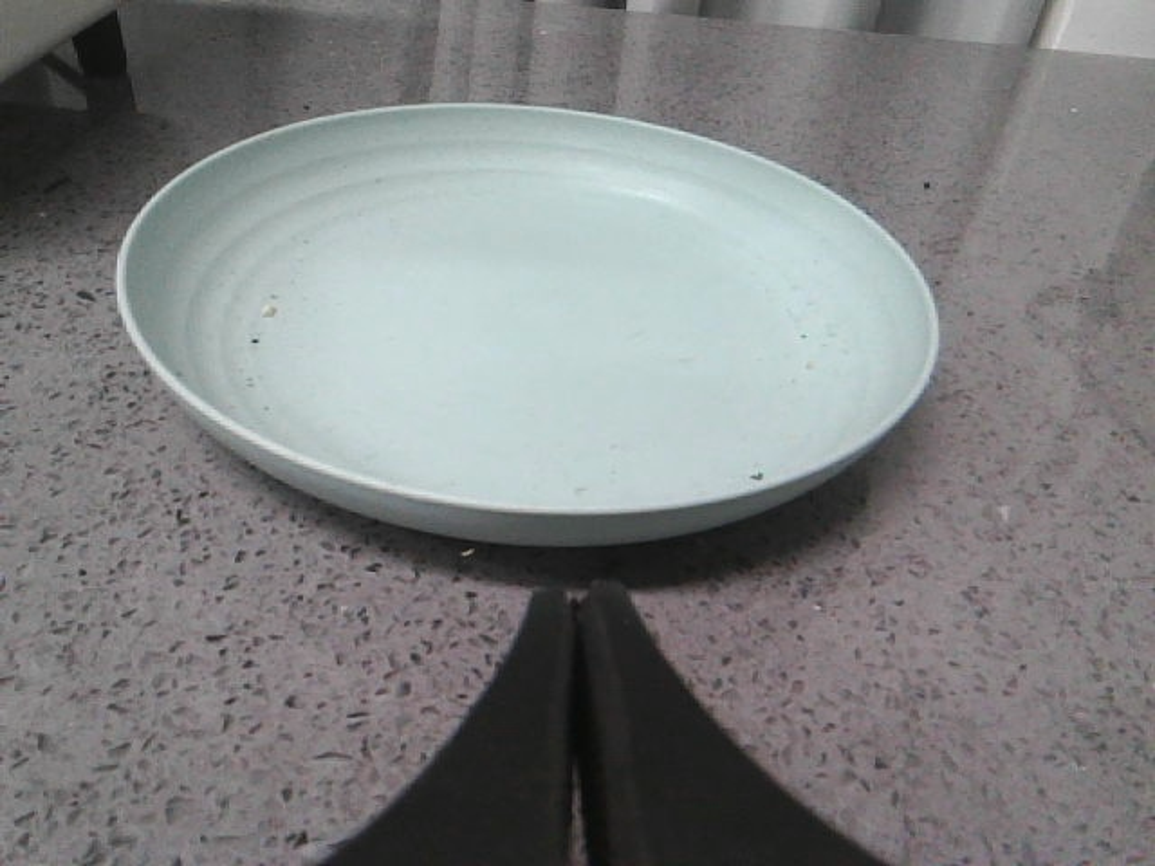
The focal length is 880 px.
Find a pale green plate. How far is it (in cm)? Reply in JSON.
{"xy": [526, 307], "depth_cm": 25.3}
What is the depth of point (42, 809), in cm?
13.2
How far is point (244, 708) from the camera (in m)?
0.149
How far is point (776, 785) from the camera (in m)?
0.071
